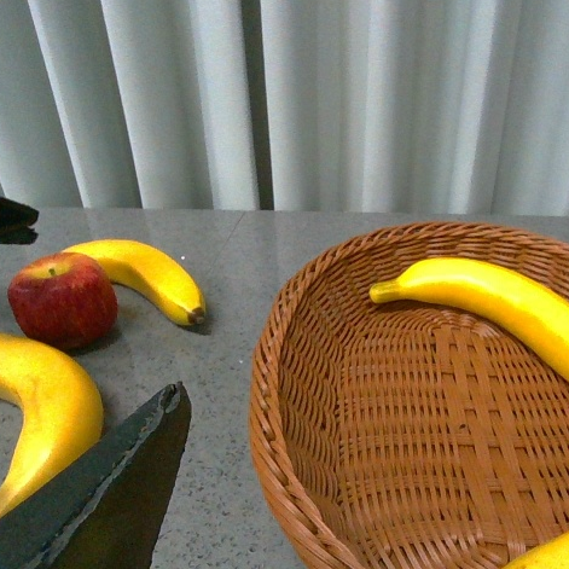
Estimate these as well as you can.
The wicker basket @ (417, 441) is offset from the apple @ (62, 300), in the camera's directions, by 0.242 meters to the right, 0.080 meters down and 0.064 meters back.
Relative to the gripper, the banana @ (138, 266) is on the left.
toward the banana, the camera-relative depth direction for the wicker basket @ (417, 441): farther
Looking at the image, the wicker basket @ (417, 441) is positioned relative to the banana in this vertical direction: down.
